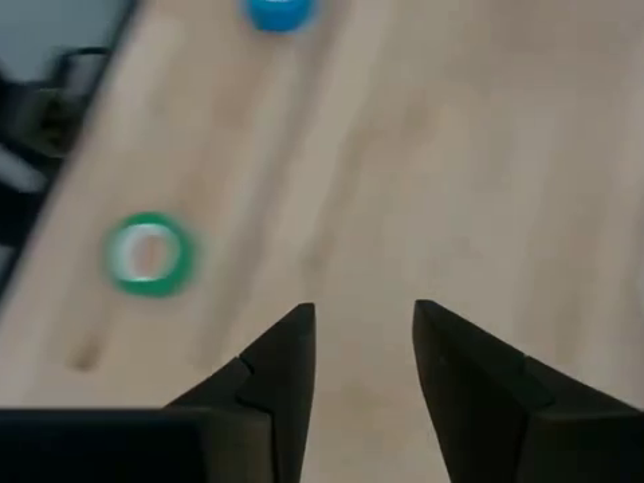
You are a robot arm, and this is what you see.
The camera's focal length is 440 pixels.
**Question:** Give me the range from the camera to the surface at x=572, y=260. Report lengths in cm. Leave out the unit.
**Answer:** 30.1

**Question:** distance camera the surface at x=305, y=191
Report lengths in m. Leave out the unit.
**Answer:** 0.333

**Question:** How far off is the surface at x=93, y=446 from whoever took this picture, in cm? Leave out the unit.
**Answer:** 3.4

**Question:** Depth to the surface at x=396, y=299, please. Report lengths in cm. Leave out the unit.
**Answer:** 30.8

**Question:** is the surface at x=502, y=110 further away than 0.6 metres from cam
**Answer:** No

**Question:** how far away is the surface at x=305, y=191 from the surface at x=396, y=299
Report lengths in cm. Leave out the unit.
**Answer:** 10.7

